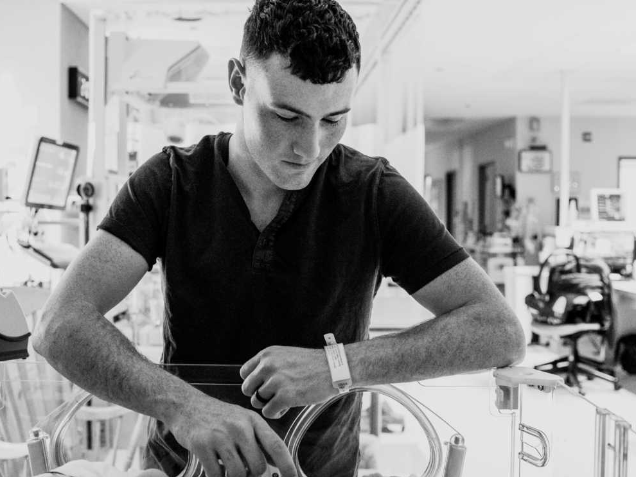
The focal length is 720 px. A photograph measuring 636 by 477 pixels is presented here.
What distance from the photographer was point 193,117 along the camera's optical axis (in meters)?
6.31

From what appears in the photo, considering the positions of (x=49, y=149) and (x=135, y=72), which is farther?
(x=135, y=72)

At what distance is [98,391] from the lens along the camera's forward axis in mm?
1135

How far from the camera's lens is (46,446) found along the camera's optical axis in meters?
1.18

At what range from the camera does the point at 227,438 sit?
965 mm

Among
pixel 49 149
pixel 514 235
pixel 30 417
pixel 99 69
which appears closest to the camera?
pixel 30 417

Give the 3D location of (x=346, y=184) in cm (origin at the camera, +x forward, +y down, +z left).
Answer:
(137, -10, -5)

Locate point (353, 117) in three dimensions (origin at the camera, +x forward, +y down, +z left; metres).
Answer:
(8.21, -1.37, -0.39)

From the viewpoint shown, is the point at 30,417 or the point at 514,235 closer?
the point at 30,417

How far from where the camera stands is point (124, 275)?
1266mm

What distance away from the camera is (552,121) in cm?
1168

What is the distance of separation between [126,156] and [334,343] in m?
3.09

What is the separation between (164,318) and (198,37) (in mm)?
4853

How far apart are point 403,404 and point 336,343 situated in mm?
195

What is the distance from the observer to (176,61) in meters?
3.85

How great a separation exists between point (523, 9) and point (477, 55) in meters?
1.58

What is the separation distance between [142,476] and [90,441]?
99.4 inches

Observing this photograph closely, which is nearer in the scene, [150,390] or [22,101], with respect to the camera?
[150,390]

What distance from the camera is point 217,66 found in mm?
7093

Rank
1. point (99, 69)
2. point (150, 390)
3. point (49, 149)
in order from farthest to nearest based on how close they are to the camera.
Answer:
point (99, 69) → point (49, 149) → point (150, 390)

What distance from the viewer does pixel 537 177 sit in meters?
11.3

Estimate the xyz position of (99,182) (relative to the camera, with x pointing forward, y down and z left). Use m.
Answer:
(3.44, -0.27, 1.05)

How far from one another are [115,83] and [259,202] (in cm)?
281
